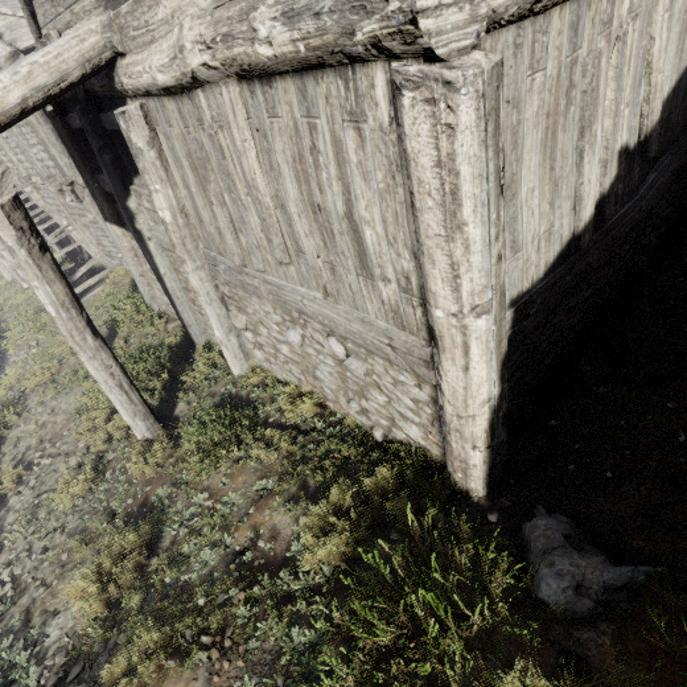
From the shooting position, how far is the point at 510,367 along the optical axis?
418 cm

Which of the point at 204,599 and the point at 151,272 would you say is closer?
the point at 204,599

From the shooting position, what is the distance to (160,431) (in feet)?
23.2

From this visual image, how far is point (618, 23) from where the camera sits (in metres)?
3.39

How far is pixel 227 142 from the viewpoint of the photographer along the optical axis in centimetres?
411

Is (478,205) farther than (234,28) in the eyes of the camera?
No

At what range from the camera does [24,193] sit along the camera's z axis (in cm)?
1514

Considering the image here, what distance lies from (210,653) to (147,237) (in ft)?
22.1

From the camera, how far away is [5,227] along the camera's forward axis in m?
4.84

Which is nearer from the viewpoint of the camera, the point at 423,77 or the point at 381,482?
the point at 423,77

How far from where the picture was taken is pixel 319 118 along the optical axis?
3.02 m

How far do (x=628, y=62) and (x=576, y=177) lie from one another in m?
1.04

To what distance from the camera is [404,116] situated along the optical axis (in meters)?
2.39

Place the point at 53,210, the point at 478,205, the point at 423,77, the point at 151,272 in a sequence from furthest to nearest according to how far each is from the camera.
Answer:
the point at 53,210 > the point at 151,272 > the point at 478,205 > the point at 423,77

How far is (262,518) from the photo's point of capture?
500 centimetres

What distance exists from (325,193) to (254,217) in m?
1.49

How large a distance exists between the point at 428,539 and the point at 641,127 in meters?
4.33

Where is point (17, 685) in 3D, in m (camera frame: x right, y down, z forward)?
(-3.58, 3.74, 4.47)

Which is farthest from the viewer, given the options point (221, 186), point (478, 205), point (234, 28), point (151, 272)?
point (151, 272)

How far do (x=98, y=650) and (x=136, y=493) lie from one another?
2326mm

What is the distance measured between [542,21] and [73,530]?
812 centimetres

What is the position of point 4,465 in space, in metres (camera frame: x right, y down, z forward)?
(-7.14, 2.57, 8.56)

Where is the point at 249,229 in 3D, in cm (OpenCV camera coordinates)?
(-109, -132, 482)
